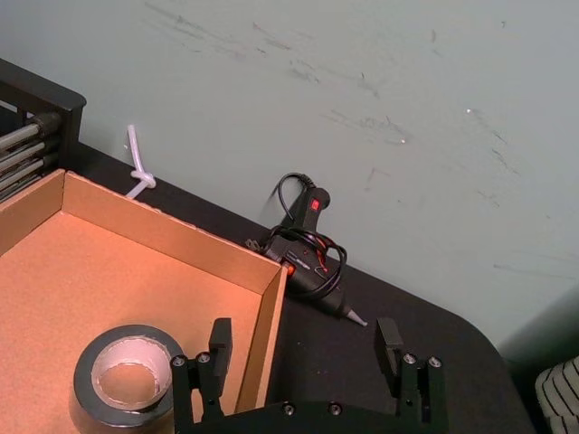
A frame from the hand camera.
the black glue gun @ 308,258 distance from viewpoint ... 13.1 in
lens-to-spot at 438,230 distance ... 15.7 in
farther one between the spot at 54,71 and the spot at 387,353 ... the spot at 54,71
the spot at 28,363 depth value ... 8.0 in
